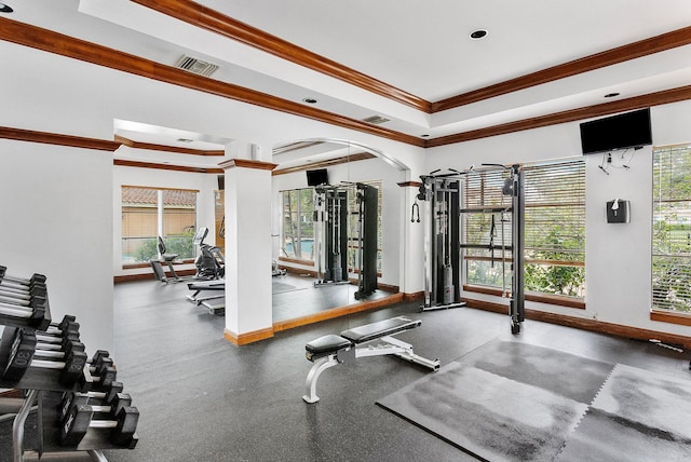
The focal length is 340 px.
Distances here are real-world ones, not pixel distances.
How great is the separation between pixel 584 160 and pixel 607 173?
341 mm

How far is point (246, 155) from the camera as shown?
3.77 meters

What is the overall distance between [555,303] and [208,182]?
804cm

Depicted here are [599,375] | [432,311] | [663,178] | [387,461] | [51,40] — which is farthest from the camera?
[432,311]

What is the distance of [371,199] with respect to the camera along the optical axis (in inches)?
241

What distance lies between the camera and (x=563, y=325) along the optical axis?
458 cm

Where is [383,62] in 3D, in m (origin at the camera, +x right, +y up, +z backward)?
(0.40, 1.78, -3.61)

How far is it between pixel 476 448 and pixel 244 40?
3.51 m

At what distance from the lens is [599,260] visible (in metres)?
4.31

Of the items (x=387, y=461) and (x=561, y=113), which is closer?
(x=387, y=461)

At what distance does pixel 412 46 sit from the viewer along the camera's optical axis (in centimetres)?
331

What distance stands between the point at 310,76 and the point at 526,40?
2075 millimetres

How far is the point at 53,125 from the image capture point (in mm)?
2656

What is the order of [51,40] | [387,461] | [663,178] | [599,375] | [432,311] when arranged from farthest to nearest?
[432,311], [663,178], [599,375], [51,40], [387,461]

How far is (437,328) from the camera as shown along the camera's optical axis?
4.45 metres

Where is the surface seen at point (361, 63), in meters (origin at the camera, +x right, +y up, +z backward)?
(0.17, 1.78, -3.63)

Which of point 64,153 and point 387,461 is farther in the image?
point 64,153

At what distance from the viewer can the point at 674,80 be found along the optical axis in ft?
11.4

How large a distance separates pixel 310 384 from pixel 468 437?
1.16 metres

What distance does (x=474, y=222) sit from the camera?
5.64 metres

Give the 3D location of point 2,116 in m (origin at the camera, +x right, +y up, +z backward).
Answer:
(-2.46, 0.82, -2.46)

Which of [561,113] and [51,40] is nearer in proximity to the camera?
[51,40]

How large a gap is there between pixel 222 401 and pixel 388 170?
467 cm
